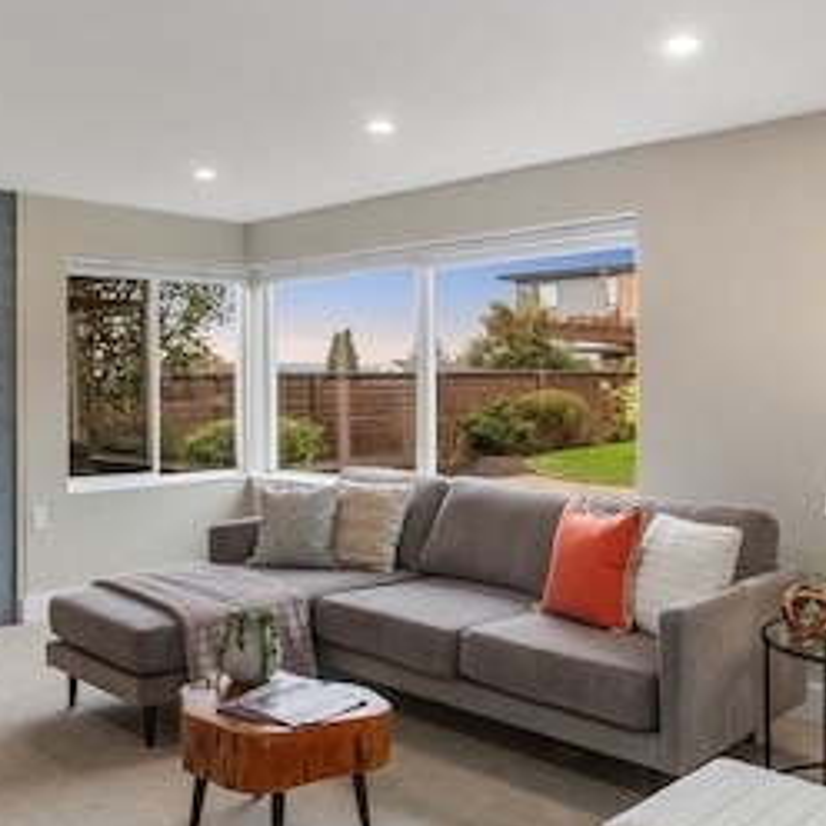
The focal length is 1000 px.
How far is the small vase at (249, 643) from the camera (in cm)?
295.5
